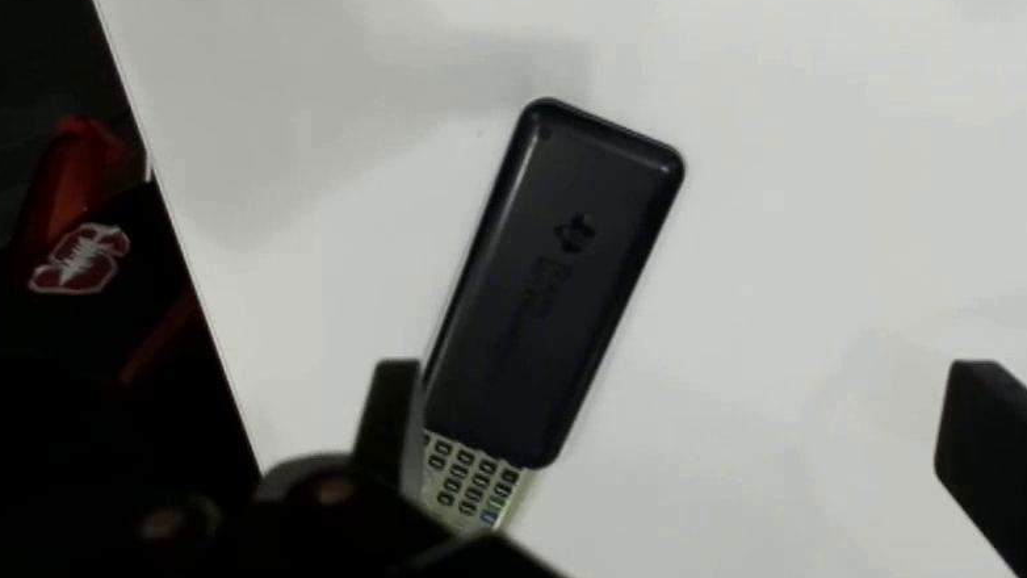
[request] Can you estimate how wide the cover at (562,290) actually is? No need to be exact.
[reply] That'd be about 8 centimeters.
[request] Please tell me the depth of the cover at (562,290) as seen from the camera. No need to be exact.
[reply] The depth is 49 centimeters.
